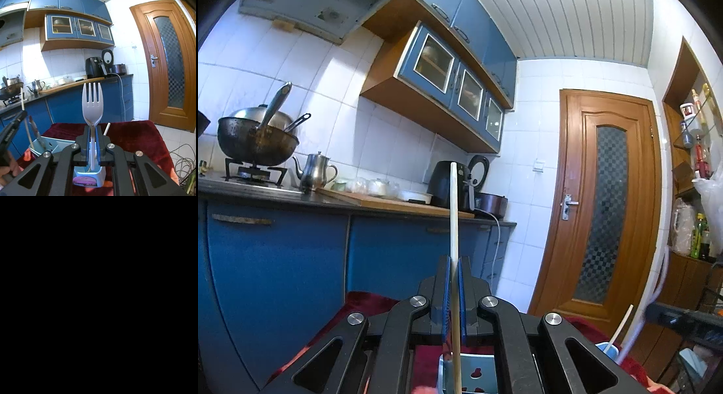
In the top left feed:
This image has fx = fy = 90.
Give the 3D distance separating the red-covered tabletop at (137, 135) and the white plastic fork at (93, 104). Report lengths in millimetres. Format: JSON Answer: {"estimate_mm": 306}
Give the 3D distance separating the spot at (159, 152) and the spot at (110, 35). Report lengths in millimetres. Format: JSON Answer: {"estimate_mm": 1653}
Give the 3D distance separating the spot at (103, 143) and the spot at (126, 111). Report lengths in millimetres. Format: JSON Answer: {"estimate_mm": 1347}
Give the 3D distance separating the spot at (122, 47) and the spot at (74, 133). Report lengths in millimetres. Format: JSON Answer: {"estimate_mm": 1441}
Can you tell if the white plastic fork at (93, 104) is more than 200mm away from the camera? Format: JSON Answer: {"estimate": false}
